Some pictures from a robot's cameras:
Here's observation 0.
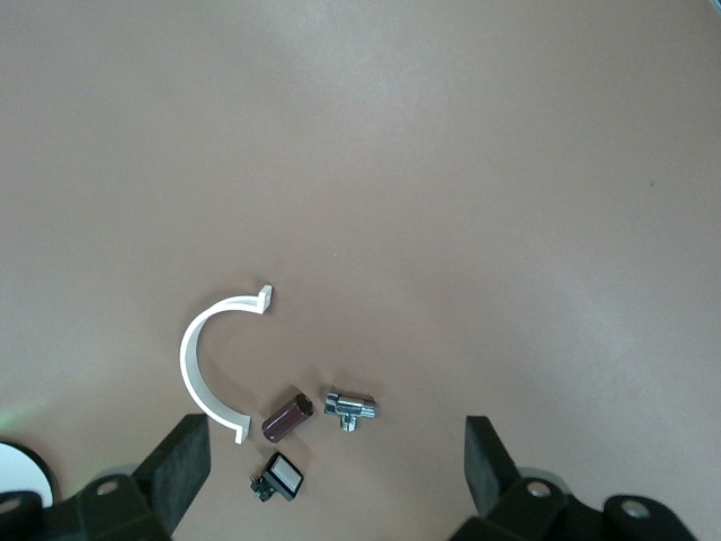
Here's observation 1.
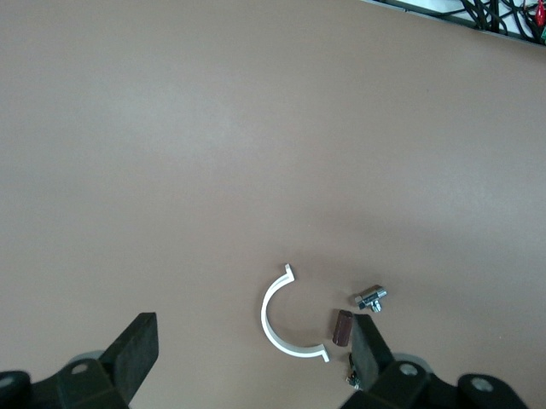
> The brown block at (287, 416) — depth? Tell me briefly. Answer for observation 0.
Looks like 50.9 cm.
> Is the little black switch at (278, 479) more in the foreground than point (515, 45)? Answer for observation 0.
no
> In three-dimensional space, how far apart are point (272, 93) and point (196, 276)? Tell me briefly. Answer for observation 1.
Estimated: 37.3 cm.
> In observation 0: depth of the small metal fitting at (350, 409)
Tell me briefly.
50.0 cm or so.
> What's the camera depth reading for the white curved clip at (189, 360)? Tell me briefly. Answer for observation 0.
The camera is 52.0 cm from the white curved clip at (189, 360).
